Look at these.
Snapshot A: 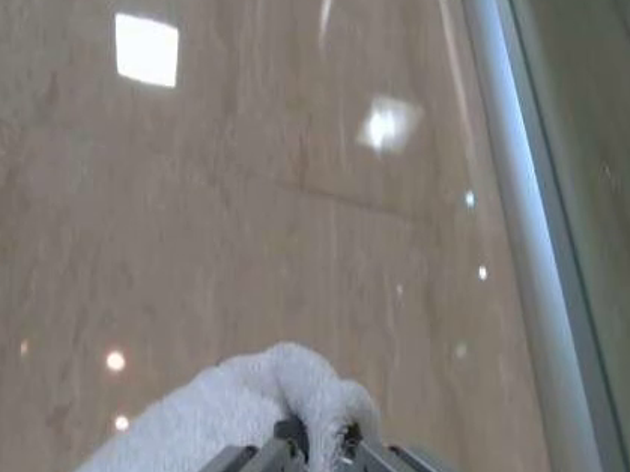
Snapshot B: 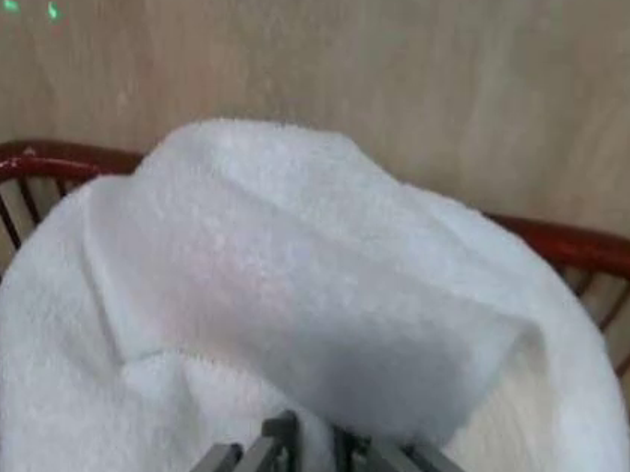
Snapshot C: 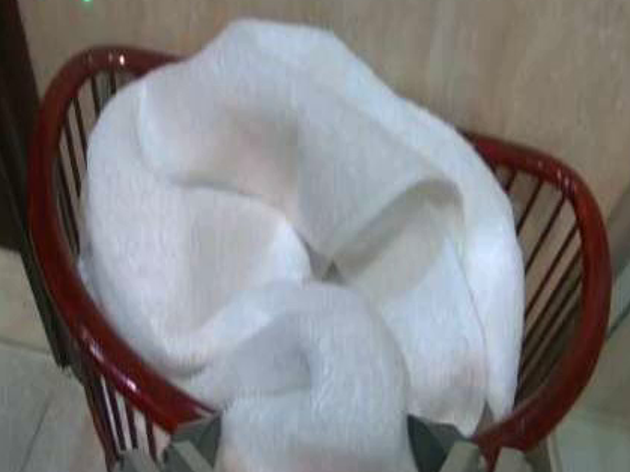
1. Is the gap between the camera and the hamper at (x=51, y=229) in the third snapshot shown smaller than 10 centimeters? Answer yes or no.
No.
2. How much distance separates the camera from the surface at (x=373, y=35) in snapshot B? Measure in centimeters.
21.9 centimeters.
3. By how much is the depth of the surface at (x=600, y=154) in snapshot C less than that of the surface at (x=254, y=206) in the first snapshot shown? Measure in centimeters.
8.5 centimeters.
